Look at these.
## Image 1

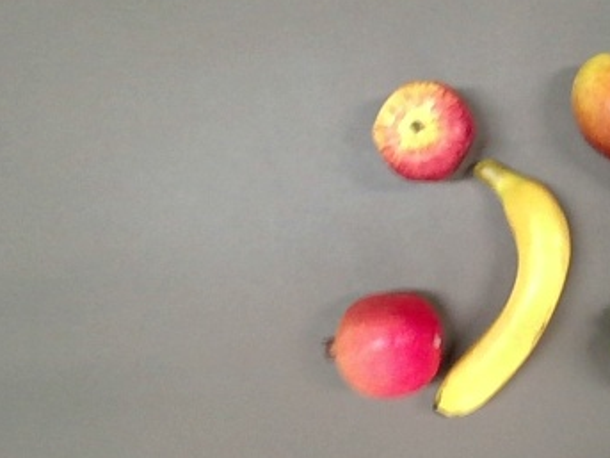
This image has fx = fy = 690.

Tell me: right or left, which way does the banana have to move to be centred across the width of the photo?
Left
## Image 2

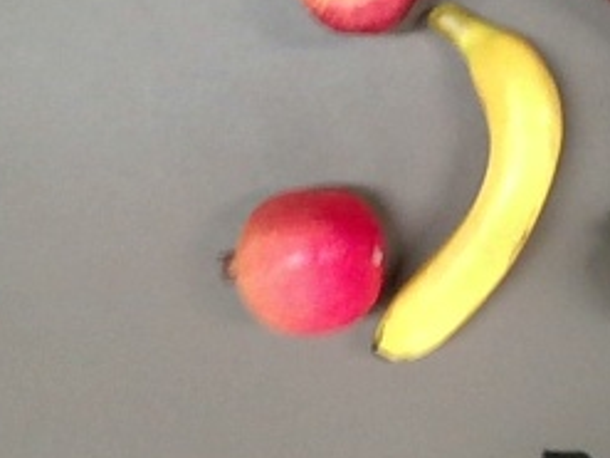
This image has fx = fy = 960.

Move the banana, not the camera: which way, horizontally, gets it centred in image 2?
Left
